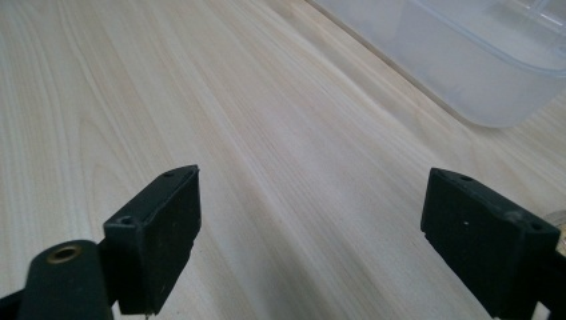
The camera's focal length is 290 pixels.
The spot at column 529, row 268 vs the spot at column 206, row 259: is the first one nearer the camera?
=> Yep.
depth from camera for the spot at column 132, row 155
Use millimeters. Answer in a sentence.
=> The spot at column 132, row 155 has a depth from the camera of 168 millimeters.
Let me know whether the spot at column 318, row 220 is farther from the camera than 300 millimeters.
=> Nope.
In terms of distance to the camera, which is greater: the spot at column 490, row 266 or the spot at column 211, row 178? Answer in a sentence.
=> Measured from the camera, the farther of the spot at column 490, row 266 and the spot at column 211, row 178 is the spot at column 211, row 178.
